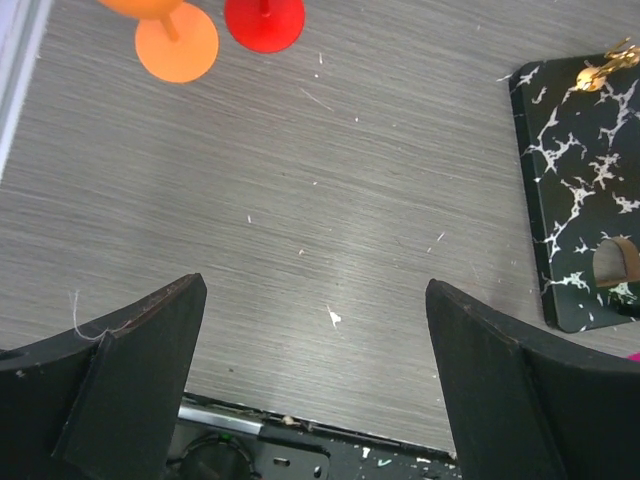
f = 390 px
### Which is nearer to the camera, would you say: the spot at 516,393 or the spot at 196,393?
I'd say the spot at 516,393.

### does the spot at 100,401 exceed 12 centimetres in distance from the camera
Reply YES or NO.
NO

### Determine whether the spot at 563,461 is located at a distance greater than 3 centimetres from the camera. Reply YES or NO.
YES

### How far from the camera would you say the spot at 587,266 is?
About 37.2 centimetres from the camera.

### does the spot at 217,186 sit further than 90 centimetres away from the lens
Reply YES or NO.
NO

